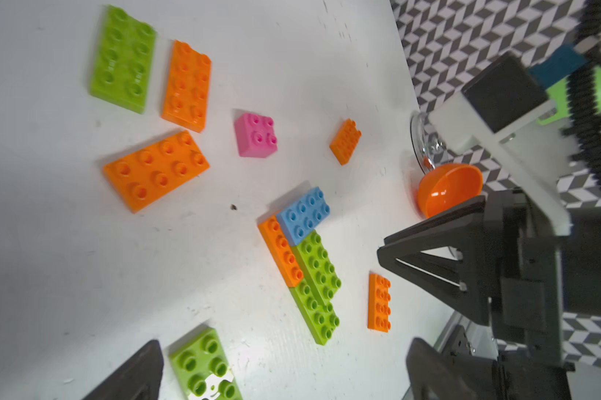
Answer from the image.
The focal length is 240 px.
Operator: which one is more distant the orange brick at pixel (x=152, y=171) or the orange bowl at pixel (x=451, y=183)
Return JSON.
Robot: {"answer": "orange bowl"}
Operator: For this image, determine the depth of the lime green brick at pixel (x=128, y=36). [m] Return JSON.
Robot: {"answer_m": 0.174}
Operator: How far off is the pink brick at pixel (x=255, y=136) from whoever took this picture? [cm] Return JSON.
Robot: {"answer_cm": 22.0}
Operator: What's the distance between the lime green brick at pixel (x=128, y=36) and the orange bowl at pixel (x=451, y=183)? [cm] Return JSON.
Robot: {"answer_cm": 50.9}
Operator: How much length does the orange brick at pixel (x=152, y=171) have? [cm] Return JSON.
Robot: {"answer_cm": 6.3}
